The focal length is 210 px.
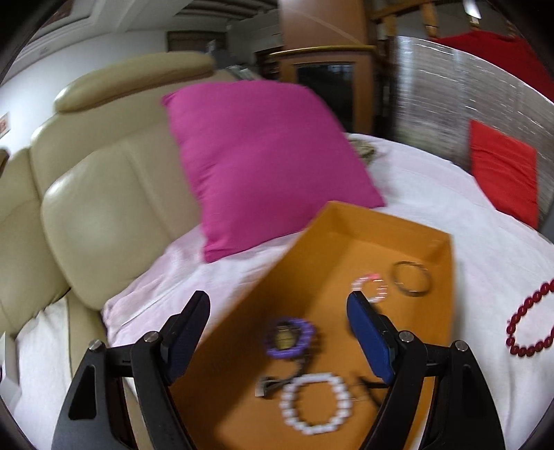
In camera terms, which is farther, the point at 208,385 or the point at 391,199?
the point at 391,199

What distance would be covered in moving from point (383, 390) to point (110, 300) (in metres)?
0.39

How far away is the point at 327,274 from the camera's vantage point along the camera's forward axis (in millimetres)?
266

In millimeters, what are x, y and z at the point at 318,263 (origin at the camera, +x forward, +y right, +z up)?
(284, 57, -34)

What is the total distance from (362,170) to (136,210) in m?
0.43

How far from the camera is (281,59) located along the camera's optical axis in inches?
26.49

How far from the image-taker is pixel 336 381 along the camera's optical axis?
5.99 inches

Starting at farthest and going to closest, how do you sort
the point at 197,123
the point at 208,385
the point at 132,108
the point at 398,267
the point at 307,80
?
the point at 307,80
the point at 132,108
the point at 197,123
the point at 398,267
the point at 208,385

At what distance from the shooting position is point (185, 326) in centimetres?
7.8

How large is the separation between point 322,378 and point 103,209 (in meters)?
0.39

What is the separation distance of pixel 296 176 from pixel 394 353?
0.28m

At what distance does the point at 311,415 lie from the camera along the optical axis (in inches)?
5.30

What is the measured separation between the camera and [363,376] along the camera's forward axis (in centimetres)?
15.7

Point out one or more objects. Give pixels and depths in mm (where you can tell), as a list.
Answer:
- white bead bracelet (313,403)
- open orange box (346,239): 317 mm
- purple bracelet (289,338)
- metal bangle (412,279)
- red bead bracelet (530,322)
- magenta pillow (263,163): 294 mm

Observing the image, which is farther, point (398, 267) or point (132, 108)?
point (132, 108)

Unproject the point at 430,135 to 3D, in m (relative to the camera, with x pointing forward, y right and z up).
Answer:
(0.673, 0.681, 0.453)

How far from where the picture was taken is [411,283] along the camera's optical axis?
0.761ft

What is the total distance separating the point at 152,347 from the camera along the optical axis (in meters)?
0.06
